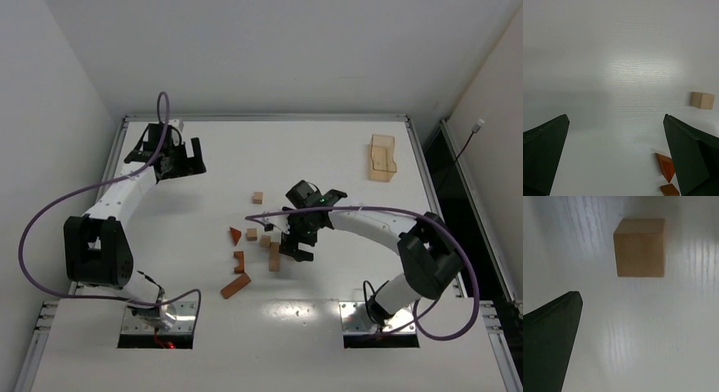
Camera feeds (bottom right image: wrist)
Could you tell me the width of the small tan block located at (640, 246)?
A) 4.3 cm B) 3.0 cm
B)
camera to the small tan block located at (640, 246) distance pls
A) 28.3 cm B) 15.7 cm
B)
